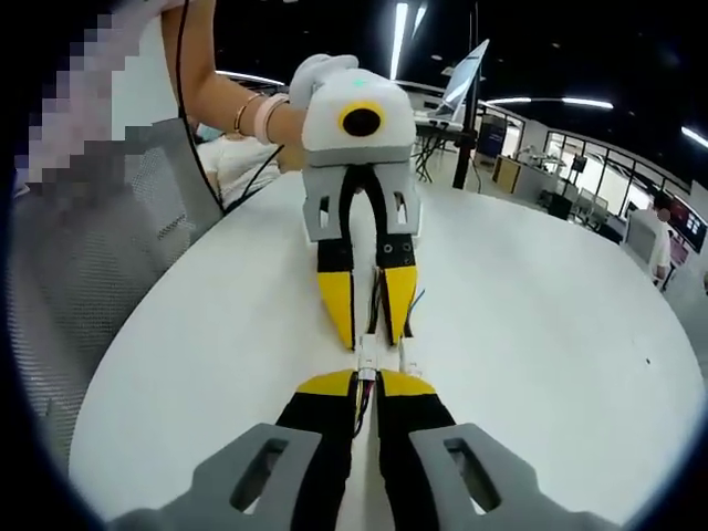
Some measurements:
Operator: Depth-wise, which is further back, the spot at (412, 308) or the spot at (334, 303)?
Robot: The spot at (412, 308).
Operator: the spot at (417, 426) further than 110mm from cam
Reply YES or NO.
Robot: NO.
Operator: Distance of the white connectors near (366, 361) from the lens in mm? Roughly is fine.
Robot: Approx. 127mm.
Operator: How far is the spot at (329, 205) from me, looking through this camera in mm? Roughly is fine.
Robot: Approx. 157mm.
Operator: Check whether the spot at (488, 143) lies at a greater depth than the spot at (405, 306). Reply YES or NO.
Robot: YES.
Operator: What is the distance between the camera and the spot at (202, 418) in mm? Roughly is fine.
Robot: Approx. 88mm.
